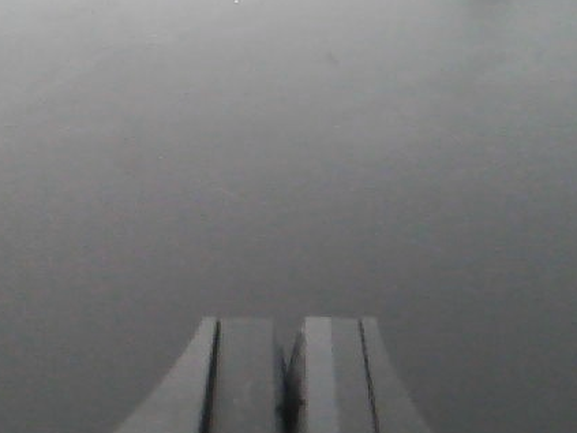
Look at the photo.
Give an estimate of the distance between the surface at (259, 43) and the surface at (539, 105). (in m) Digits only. 0.249
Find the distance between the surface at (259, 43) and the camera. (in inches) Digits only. 23.1
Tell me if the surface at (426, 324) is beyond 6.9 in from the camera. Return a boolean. true
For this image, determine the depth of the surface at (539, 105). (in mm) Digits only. 455
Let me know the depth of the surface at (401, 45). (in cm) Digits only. 55.5
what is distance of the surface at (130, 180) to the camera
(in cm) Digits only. 41.8
